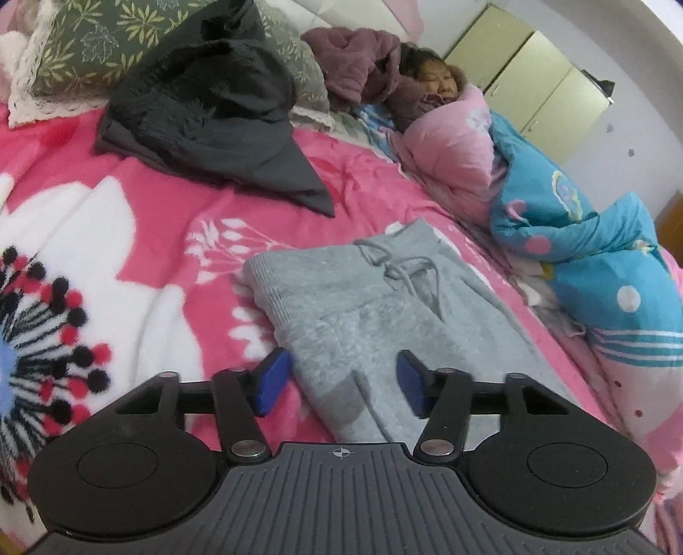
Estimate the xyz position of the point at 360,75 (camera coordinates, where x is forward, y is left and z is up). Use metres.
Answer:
(0.599, -0.037, 0.450)

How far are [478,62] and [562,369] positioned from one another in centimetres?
206.0

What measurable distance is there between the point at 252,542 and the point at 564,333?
761 millimetres

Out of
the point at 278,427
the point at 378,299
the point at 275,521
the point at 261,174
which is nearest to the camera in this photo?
the point at 275,521

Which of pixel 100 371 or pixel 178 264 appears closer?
pixel 100 371

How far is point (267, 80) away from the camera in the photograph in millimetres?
298

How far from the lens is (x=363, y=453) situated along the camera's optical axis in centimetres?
6.1

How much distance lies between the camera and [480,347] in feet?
1.023

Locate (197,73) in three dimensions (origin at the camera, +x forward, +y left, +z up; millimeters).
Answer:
(226, 134, 190)

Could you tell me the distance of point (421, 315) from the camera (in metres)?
0.244

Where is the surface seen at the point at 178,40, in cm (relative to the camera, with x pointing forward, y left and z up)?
(19.8, 14.9, 21.7)

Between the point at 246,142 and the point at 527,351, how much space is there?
0.452 m

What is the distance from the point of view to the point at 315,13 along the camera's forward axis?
0.608 metres

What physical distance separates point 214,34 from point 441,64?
83.3 cm

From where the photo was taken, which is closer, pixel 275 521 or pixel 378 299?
pixel 275 521

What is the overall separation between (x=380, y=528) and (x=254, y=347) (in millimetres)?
138

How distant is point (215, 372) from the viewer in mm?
141

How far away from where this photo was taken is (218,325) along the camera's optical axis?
0.161m

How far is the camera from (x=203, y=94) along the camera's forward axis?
25.2 cm

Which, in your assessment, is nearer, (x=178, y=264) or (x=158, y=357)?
(x=158, y=357)

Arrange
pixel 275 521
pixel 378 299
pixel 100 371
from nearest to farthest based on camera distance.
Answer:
1. pixel 275 521
2. pixel 100 371
3. pixel 378 299

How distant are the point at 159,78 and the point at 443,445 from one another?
32.0 centimetres

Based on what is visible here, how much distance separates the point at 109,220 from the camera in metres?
0.151
